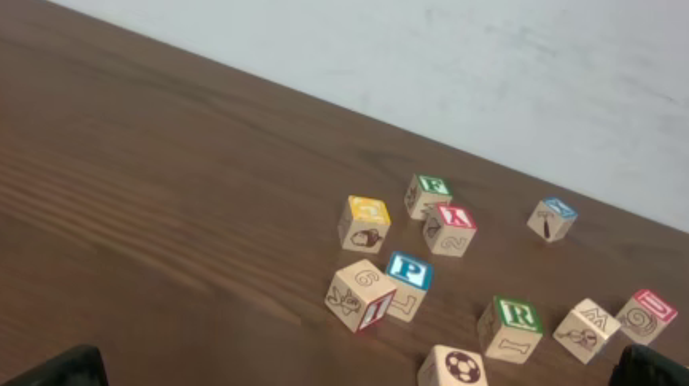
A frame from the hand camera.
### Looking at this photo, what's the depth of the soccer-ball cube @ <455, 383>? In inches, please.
I'd estimate 10.9 in.

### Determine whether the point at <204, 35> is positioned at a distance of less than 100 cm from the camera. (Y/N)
Y

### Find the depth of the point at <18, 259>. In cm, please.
29.8 cm, roughly.

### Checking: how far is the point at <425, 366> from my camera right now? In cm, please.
Its depth is about 30.0 cm.

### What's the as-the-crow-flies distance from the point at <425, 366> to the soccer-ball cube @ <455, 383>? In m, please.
Somewhere around 0.027 m.

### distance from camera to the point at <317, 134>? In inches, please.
Estimated at 21.3 in.

